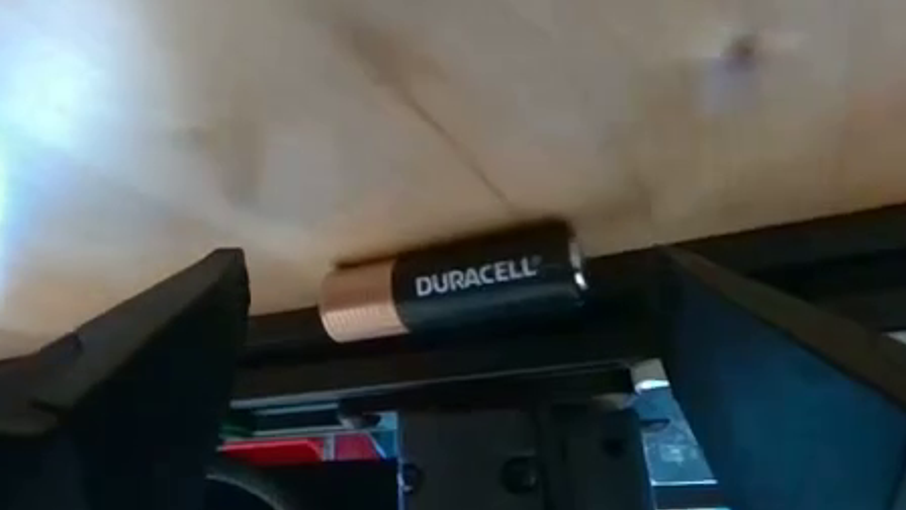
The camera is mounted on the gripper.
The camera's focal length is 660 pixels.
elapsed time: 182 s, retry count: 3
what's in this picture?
A black-and-copper Duracell battery lies on its side between two dark gripper jaws, next to a light wood surface.
vertical offset, wrist-cam image, gripper line to the black-and-copper battery at (454, 284)
Report lengths in cm. Answer in JSON. Use signs: + is up.
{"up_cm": -0.7}
How far forward, along the gripper's axis, is the black-and-copper battery at (454, 284) from the tips of the jaws? Report lengths in cm. Answer in JSON.
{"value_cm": 0.7}
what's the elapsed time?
182 s
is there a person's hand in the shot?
No, no hand visible.
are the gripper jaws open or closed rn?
The jaws are open, with a wide gap between them.
